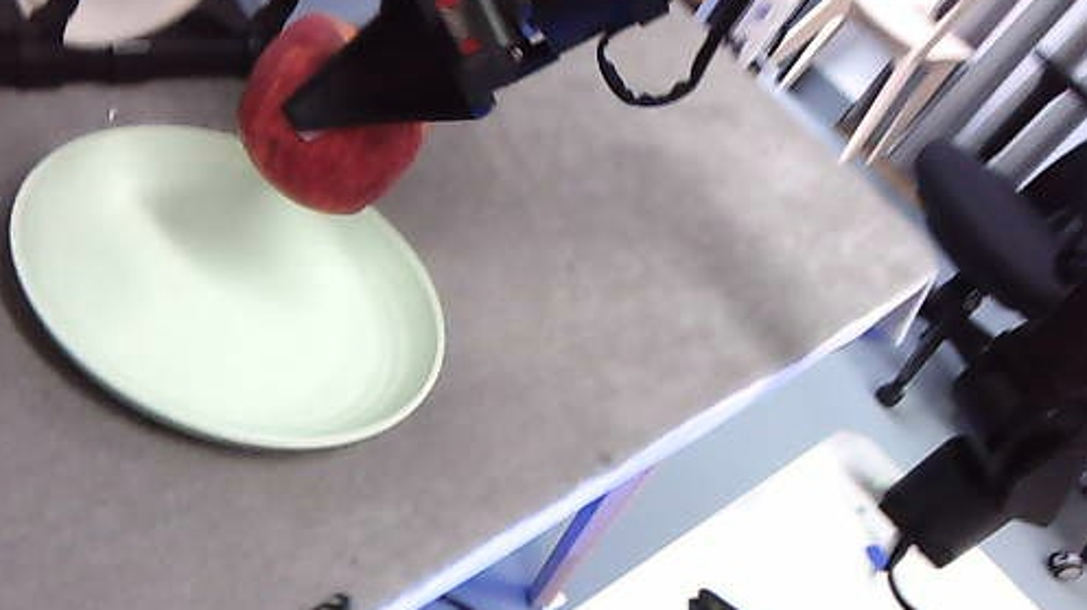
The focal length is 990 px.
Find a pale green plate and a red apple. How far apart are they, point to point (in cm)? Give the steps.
Pale green plate: at (254, 320), depth ~ 47.2 cm
Red apple: at (337, 171), depth ~ 44.1 cm
Gap in the image plane ~ 7.7 cm
Depth gap = 47.2 - 44.1 = 3.1 cm
Total distance = sqrt(gap in the image plane**2 + depth gap**2) = sqrt(7.7**2 + 3.1**2) = 8.3 cm
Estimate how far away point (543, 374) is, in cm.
56.4
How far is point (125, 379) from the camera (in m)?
0.41
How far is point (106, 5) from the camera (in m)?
0.51
